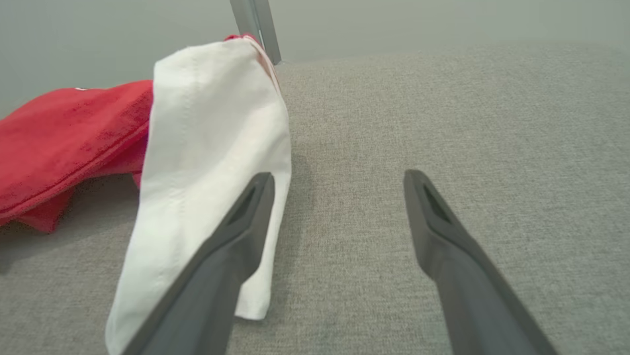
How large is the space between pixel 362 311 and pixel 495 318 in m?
0.103

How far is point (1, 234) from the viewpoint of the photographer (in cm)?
22.9

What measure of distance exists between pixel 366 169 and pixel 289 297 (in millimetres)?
98

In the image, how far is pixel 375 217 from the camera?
7.67 inches

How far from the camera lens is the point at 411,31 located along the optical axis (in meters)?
0.612

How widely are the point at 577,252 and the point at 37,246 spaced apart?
323 millimetres

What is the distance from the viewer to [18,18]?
2.090 feet

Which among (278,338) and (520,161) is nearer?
(278,338)

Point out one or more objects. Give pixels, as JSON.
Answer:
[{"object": "white panel", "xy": [202, 182]}]

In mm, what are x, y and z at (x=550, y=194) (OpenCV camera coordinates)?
(143, 10, 191)

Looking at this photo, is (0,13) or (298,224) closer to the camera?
(298,224)

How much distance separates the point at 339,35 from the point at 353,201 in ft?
1.714

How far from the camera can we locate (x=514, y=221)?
181 millimetres

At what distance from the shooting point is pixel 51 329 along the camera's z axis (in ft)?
0.560

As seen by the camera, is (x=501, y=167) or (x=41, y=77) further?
(x=41, y=77)

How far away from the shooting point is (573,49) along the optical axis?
0.329 metres

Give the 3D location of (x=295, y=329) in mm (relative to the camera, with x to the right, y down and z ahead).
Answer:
(-9, 71, 158)

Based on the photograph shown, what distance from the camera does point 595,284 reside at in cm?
15.2
